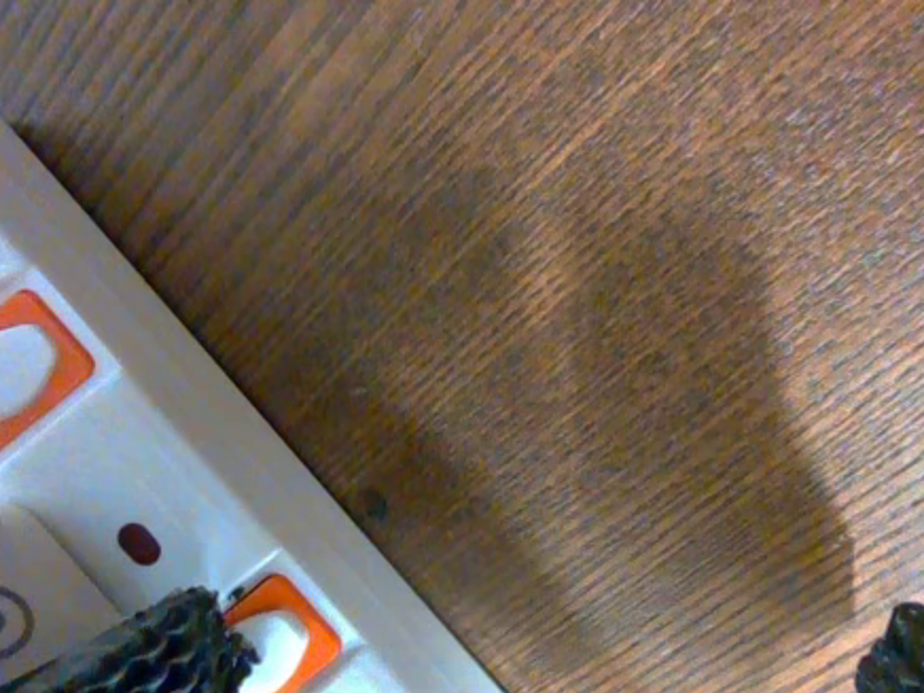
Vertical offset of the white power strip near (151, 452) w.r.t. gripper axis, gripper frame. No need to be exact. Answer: 0.02 meters up
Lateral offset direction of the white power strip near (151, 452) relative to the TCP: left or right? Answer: Left
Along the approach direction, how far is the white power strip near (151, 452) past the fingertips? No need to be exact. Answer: 0.01 meters
